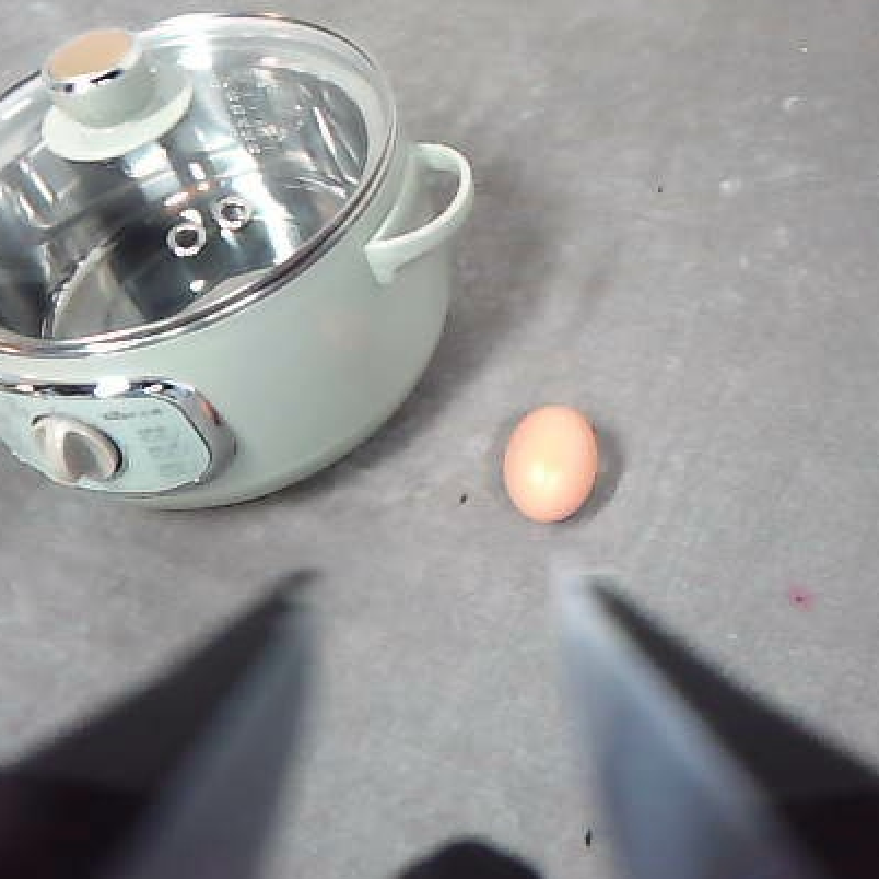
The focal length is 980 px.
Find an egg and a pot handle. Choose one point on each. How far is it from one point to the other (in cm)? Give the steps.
Egg: at (554, 451), depth ≈ 43.8 cm
Pot handle: at (388, 250), depth ≈ 42.1 cm
Difference across the image ≈ 11.4 cm
Depth difference = 43.8 - 42.1 = 1.7 cm
Straight-line distance = √(difference across the image² + depth difference²) = √(11.4² + 1.7²) = 11.5 cm
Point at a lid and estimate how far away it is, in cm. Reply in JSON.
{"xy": [173, 167], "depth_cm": 51.9}
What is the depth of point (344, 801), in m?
0.40
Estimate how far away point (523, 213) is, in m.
0.59
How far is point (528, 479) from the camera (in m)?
0.44
